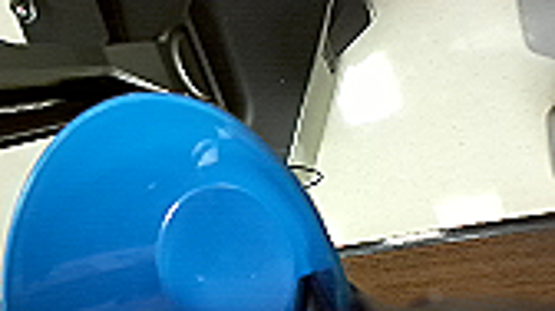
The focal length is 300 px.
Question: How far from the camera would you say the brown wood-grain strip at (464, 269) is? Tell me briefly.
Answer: Roughly 77.6 cm from the viewpoint.

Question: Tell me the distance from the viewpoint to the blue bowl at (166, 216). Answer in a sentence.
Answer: It's about 17.6 cm away.

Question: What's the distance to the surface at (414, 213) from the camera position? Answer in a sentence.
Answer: It's about 77.5 cm away.

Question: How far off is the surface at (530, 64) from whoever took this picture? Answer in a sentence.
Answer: The camera is 60.6 cm from the surface at (530, 64).

